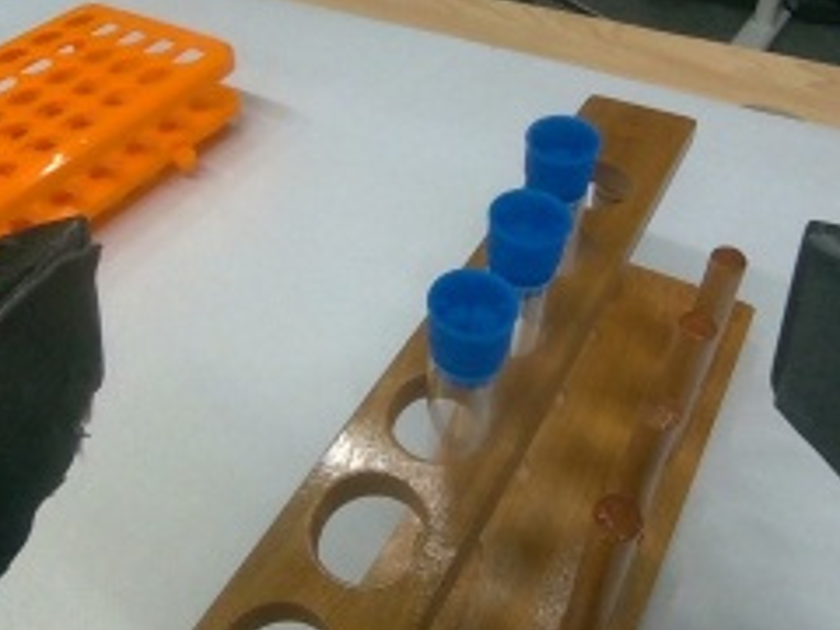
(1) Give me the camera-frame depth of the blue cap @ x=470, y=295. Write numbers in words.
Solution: One hundred forty millimetres
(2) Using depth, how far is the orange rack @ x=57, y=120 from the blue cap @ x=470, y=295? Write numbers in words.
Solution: Two hundred sixty-six millimetres
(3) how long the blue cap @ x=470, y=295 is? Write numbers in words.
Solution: Twenty-one millimetres
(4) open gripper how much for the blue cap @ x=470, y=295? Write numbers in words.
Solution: Fifteen millimetres
